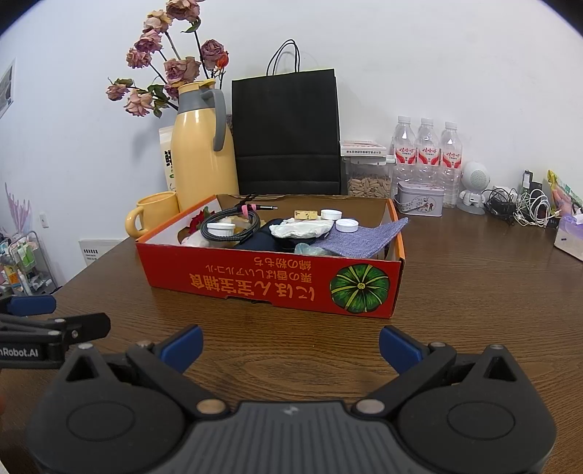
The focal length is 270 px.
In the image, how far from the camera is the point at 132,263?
431 millimetres

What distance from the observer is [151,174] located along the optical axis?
81.3cm

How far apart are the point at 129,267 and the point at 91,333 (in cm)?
31.4

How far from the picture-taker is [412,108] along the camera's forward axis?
1.866ft

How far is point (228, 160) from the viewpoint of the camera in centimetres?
52.4

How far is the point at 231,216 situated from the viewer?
420 mm

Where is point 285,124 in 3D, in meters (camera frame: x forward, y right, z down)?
(0.566, -0.017, -0.316)

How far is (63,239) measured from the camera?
3.571ft

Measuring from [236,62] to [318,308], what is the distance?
701 mm

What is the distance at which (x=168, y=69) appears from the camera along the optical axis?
436mm

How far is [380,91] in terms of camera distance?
22.35 inches

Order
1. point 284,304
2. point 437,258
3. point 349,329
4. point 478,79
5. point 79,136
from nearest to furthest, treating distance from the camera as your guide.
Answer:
point 349,329 → point 284,304 → point 437,258 → point 478,79 → point 79,136

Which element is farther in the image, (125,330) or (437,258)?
(437,258)

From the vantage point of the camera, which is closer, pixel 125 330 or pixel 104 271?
pixel 125 330

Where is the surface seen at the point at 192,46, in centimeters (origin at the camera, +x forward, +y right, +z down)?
(57.9, -30.0, -64.4)

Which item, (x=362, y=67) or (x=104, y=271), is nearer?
(x=104, y=271)

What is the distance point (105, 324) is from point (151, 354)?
0.406 feet

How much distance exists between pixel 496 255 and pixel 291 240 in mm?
368

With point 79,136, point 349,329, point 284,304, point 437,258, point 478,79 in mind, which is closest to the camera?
point 349,329

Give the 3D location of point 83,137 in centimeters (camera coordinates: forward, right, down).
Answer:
(79.0, -87.0, -52.0)

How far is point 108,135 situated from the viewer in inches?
30.32

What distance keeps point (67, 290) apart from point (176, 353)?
43.7 centimetres

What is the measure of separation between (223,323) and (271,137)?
47.0 cm
